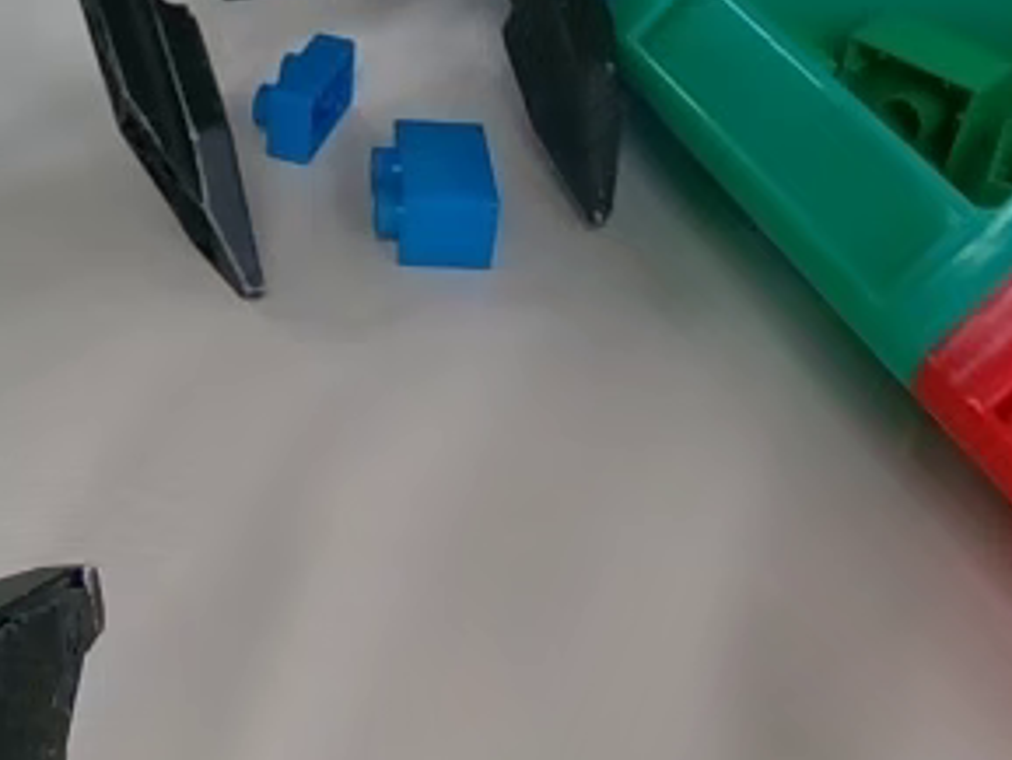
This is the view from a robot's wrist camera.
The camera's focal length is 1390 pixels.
Prompt: Width of the blue block at [435, 187] greater than 4.4 centimetres? True or false?
Response: False.

Prompt: What's the z-distance of the blue block at [435, 187] from the camera (centimeters)? No need to be exact.
Response: Approx. 27 centimetres.

